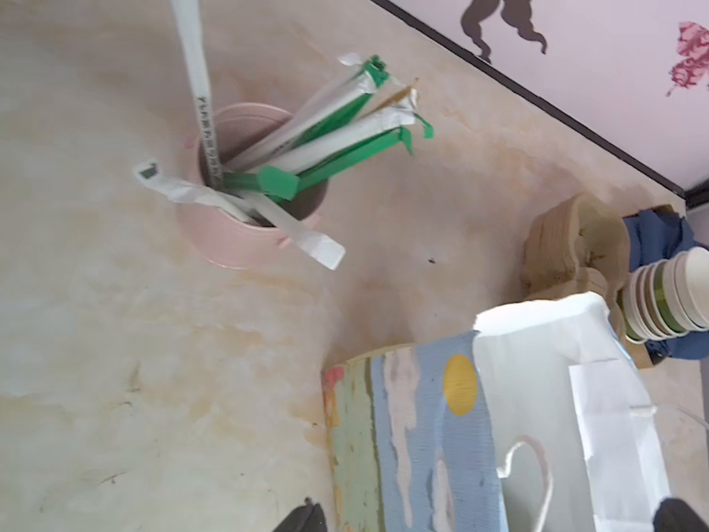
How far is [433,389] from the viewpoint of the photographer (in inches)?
10.37

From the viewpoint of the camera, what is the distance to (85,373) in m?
0.412

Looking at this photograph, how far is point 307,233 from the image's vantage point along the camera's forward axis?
0.956 ft

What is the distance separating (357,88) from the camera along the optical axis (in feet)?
1.099

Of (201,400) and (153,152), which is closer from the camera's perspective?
(201,400)

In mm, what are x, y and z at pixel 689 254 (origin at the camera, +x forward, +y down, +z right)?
(442, -12, 369)

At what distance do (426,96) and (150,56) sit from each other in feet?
0.958

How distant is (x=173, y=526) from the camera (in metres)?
0.405

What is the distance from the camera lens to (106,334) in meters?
0.422

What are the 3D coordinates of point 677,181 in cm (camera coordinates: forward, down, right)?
(84.9, -16.9, 67.8)

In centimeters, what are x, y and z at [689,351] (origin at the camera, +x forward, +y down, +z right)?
(62.4, 12.7, 52.1)

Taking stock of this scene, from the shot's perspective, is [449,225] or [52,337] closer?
[52,337]

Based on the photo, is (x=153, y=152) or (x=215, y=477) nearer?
(x=215, y=477)

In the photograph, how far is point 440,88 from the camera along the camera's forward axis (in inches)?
24.21

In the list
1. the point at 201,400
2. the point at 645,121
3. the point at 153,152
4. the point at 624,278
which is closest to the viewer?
the point at 201,400

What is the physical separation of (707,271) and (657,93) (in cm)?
36.8

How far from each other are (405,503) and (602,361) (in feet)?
0.503

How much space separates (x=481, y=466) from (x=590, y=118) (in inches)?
28.43

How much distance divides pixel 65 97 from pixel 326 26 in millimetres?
259

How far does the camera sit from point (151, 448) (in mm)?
413

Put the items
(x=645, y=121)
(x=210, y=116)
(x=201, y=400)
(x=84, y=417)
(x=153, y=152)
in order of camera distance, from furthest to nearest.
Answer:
(x=645, y=121) → (x=153, y=152) → (x=201, y=400) → (x=84, y=417) → (x=210, y=116)

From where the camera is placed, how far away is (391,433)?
12.32 inches

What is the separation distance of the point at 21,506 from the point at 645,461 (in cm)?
41.1
